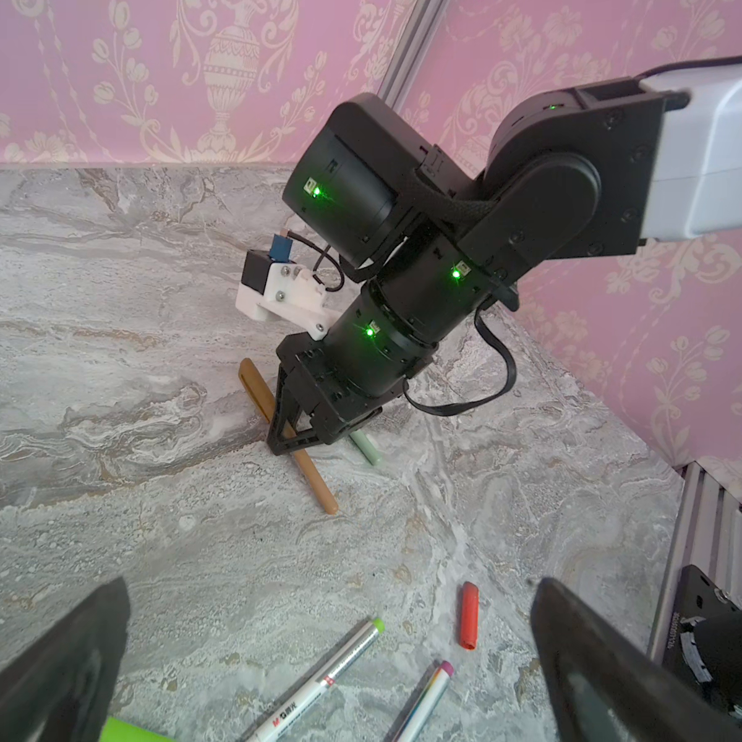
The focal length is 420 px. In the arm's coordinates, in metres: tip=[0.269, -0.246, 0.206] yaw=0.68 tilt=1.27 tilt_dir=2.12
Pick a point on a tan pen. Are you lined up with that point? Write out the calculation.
Tan pen: at (250, 377)
Going straight down, the gripper lands at: (189, 715)
Error right in the image: about 0.001 m
Error up in the image: about 0.219 m
Image right, in the arm's axes = (cos(yaw), sin(yaw)) = (cos(0.68), sin(0.68)) = (0.778, 0.629)
Image up, in the arm's axes = (-sin(yaw), cos(yaw)) = (-0.629, 0.778)
Move = error right * image right + error up * image up = 0.001 * (0.778, 0.629) + 0.219 * (-0.629, 0.778) = (-0.137, 0.171) m
Target = tip + move = (0.269, -0.246) + (-0.137, 0.171) = (0.132, -0.075) m
Distance to move = sqrt((-0.137)^2 + 0.171^2) = 0.219 m
Lined up (within 0.02 m)? 0.219 >= 0.02, so no
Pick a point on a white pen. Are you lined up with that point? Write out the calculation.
White pen: at (316, 686)
Going straight down, the gripper lands at: (189, 715)
Error right in the image: about 0.070 m
Error up in the image: about 0.014 m
Image right, in the arm's axes = (cos(yaw), sin(yaw)) = (cos(0.68), sin(0.68)) = (0.778, 0.629)
Image up, in the arm's axes = (-sin(yaw), cos(yaw)) = (-0.629, 0.778)
Move = error right * image right + error up * image up = 0.070 * (0.778, 0.629) + 0.014 * (-0.629, 0.778) = (0.046, 0.055) m
Target = tip + move = (0.269, -0.246) + (0.046, 0.055) = (0.315, -0.191) m
Distance to move = sqrt(0.046^2 + 0.055^2) = 0.072 m
Lined up (within 0.02 m)? 0.072 >= 0.02, so no
